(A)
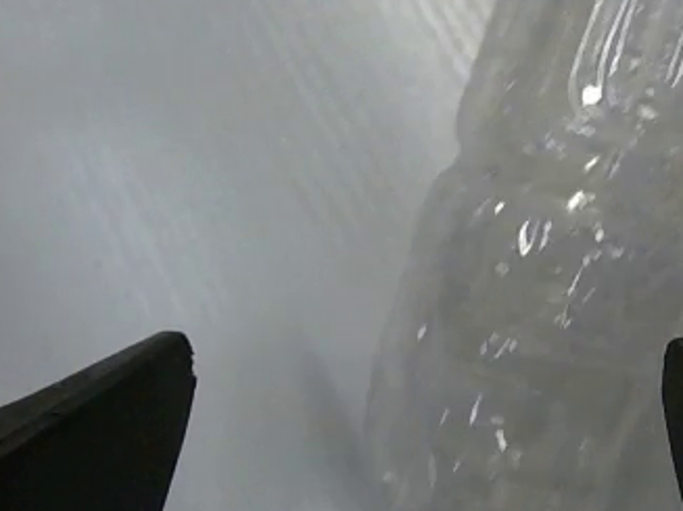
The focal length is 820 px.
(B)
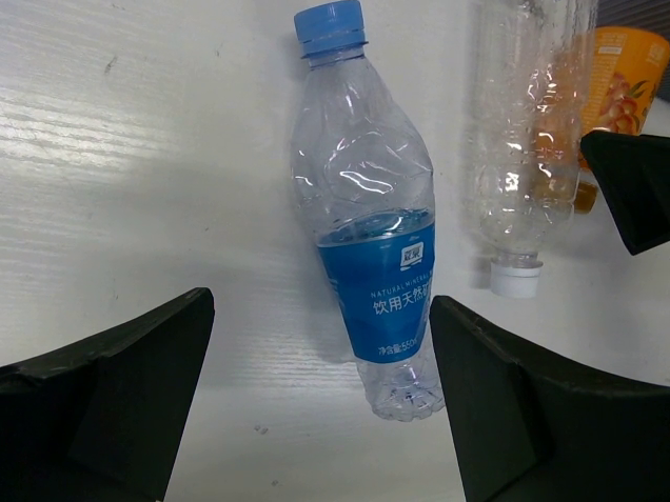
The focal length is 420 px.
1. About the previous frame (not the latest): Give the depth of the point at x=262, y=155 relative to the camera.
~228 mm
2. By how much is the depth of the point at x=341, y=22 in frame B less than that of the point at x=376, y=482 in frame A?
44 mm
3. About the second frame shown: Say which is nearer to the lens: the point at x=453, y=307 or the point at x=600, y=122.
The point at x=453, y=307
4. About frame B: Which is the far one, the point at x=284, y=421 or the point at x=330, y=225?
The point at x=284, y=421
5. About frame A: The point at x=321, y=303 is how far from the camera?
~228 mm
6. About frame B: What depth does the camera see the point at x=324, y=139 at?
~204 mm
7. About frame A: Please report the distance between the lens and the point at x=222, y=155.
~230 mm
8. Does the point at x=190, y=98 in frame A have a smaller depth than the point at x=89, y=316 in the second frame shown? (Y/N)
N
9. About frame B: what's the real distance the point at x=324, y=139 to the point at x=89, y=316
~144 mm
